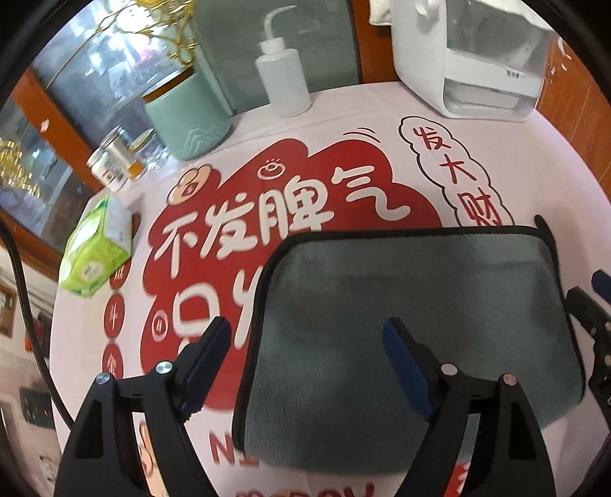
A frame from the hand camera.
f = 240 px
Depth-wise, the surface at (x=378, y=167) exceeds the surface at (x=332, y=308) by 65 millimetres.
From where the picture was taken, the red-and-white printed cloth at pixel (x=290, y=214) is about 228 millimetres away.
The distance from the camera to the surface at (x=246, y=359) comes out to 175 millimetres.
A straight line from the red-and-white printed cloth at pixel (x=290, y=214) to the surface at (x=270, y=169) would be 80 millimetres long.
The surface at (x=410, y=195) has a depth from the camera of 210 millimetres.
The camera is separated from the surface at (x=270, y=169) by 266 millimetres.
Looking through the camera, the surface at (x=128, y=341) is about 205 millimetres away.
